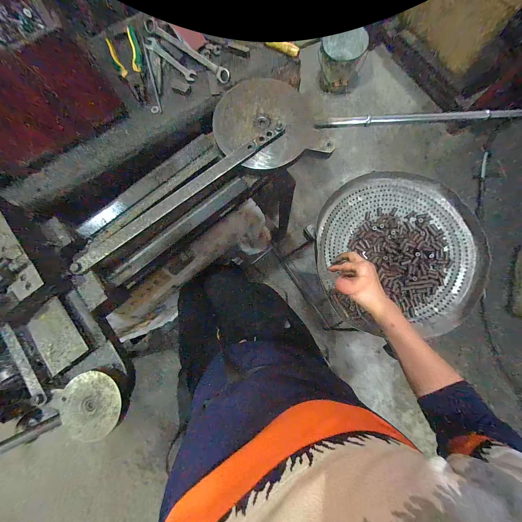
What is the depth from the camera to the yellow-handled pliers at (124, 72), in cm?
48.8
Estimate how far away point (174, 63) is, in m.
0.495
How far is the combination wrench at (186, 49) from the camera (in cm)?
49.1
